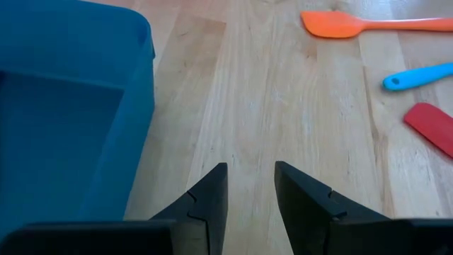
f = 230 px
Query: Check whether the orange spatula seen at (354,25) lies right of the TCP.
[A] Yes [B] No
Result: A
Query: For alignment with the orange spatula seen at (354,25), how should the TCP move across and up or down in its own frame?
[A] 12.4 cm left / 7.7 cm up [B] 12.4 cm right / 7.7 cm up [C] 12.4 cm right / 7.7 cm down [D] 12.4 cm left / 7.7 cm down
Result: B
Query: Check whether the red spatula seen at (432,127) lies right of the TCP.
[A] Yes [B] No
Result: A
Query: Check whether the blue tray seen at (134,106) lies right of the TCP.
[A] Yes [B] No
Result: B
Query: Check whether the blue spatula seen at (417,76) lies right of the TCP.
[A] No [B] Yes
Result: B
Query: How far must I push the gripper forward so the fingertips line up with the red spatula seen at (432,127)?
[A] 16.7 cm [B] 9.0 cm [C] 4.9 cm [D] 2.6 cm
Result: B
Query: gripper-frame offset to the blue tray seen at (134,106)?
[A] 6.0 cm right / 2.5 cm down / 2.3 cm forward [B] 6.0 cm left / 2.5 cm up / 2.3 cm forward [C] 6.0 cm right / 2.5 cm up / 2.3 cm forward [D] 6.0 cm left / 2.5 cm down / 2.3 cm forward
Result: B
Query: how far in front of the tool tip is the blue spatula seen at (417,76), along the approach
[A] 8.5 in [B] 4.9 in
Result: B
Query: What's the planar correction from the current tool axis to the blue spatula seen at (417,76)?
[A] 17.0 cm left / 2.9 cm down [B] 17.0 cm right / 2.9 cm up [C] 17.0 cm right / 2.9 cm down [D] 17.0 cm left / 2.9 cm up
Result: B
